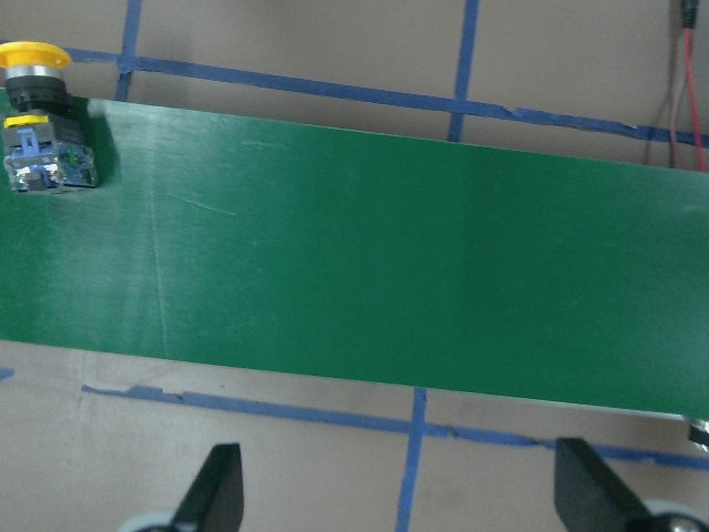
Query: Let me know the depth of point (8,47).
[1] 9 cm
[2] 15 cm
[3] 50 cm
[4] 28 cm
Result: [4]
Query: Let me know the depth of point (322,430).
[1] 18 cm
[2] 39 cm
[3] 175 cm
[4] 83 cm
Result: [2]
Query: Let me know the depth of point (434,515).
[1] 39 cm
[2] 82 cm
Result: [1]
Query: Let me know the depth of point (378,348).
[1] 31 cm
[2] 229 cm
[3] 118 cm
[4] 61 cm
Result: [1]
